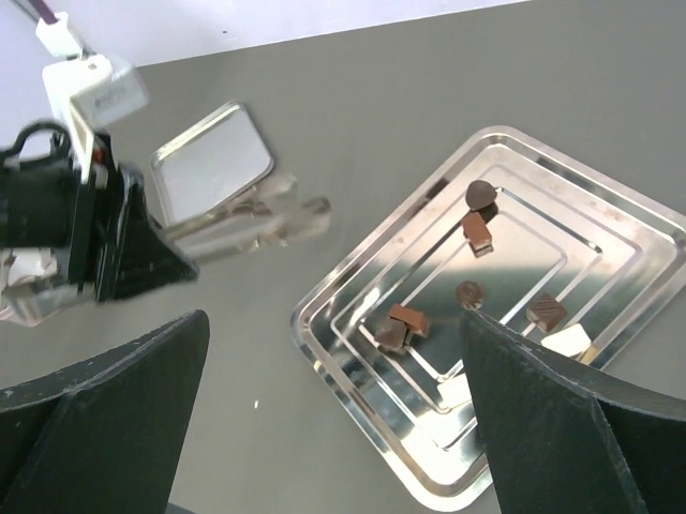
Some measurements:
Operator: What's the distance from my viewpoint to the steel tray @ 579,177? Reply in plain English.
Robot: Its depth is about 43.1 centimeters.
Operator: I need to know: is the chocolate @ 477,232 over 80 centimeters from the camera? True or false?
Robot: False
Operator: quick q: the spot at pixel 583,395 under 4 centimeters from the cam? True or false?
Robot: False
